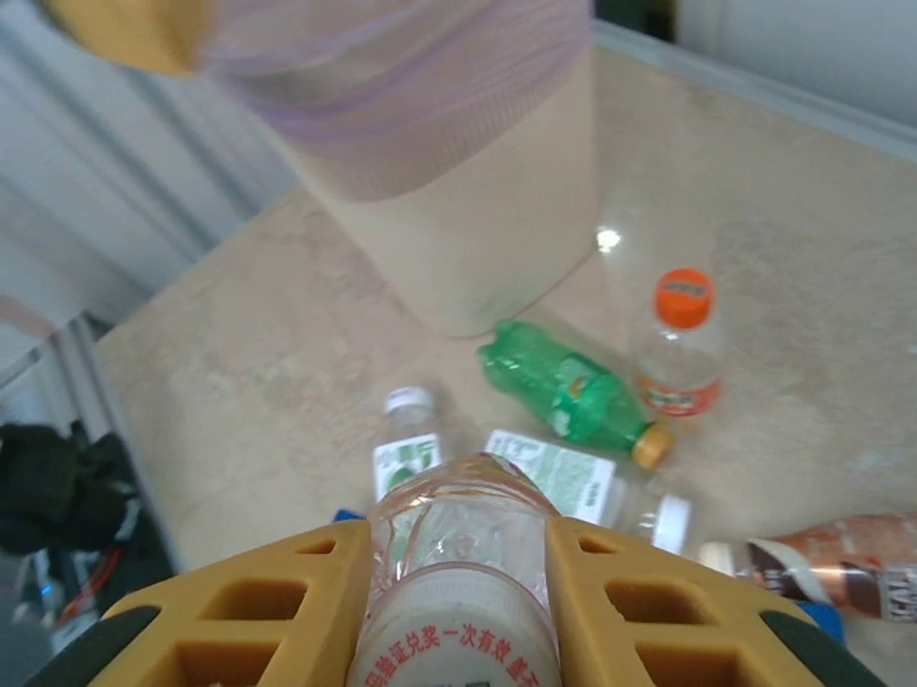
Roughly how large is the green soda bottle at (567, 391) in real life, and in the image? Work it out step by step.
Physical span ≈ 15.2 cm
Edge pixels: (494, 343), (664, 456)
Span in the image = √((664 − 494)² + (456 − 343)²) = 204 px
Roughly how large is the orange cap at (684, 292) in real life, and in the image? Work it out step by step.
Physical span ≈ 3.3 cm
Edge pixels: (684, 268), (684, 328)
Span in the image = 328 − 268 = 60 px
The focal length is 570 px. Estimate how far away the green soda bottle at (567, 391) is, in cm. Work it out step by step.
Distance from the camera = focal length × physical span ÷ span in the image = 570 × 15.2 ÷ 204 = 42.5 cm
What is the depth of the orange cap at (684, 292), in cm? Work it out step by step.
Distance from the camera = focal length × physical span ÷ span in the image = 570 × 3.3 ÷ 60 = 31.4 cm
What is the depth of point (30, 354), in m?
0.71
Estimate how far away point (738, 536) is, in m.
0.38
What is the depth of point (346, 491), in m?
0.49
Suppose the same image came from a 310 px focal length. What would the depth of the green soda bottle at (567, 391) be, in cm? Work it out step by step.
Distance from the camera = focal length × physical span ÷ span in the image = 310 × 15.2 ÷ 204 = 23.1 cm
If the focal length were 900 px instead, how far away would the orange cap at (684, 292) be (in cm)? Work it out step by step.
Distance from the camera = focal length × physical span ÷ span in the image = 900 × 3.3 ÷ 60 = 49.5 cm
